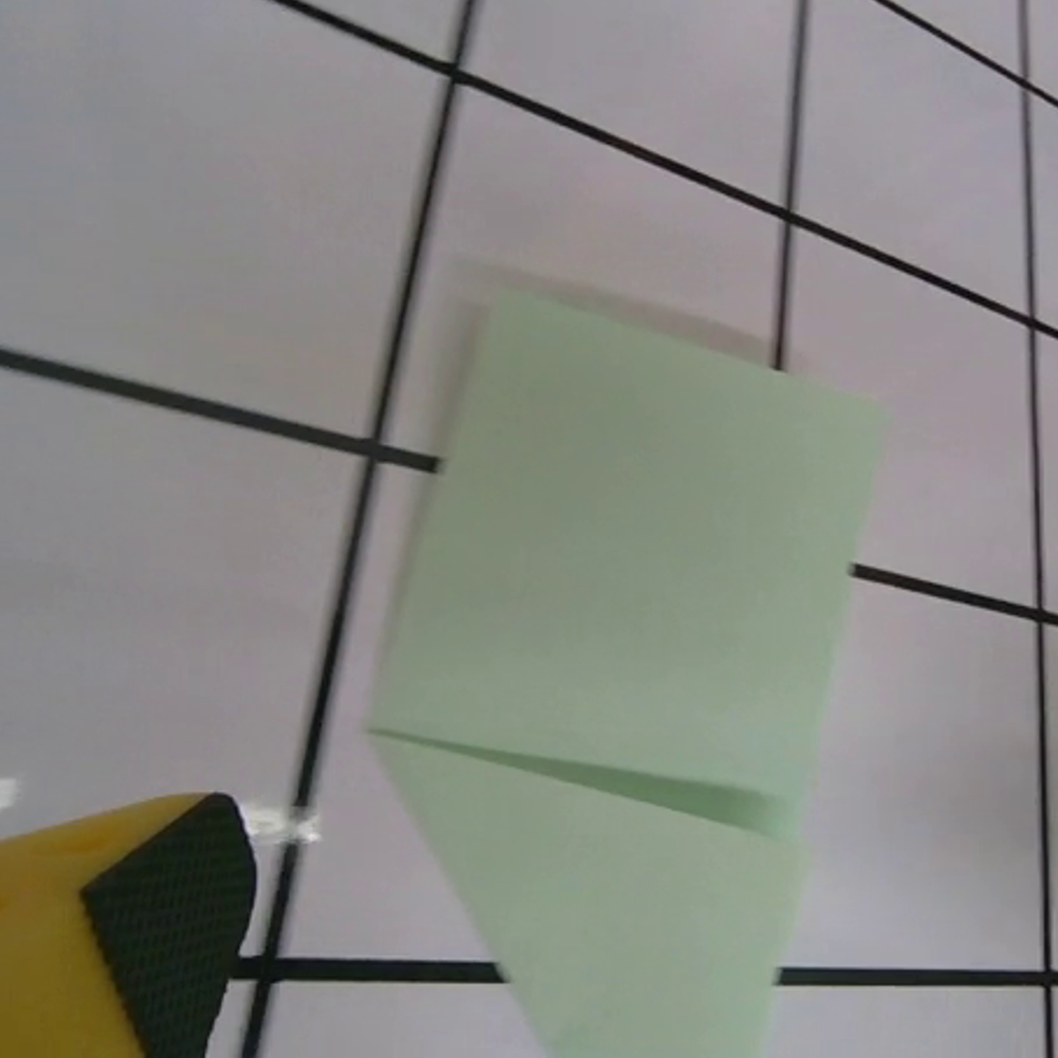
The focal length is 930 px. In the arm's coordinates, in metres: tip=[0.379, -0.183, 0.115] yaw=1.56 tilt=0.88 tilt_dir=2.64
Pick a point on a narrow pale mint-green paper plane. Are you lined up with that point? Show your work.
Narrow pale mint-green paper plane: at (621, 597)
Spot straight below the gripper: (413, 807)
Offset right in the image ~ 0.045 m
Offset up in the image ~ 0.045 m
Image right, in the arm's axes = (cos(yaw), sin(yaw)) = (cos(1.56), sin(1.56)) = (0.011, 1.000)
Image up, in the arm's axes = (-sin(yaw), cos(yaw)) = (-1.000, 0.011)
Move = offset right * image right + offset up * image up = 0.045 * (0.011, 1.000) + 0.045 * (-1.000, 0.011) = (-0.045, 0.045) m
Goal = tip + move = (0.379, -0.183) + (-0.045, 0.045) = (0.334, -0.138) m
Length of the move = sqrt((-0.045)**2 + 0.045**2) = 0.064 m
Lined up (within 0.02 m)? 0.064 >= 0.02, so no
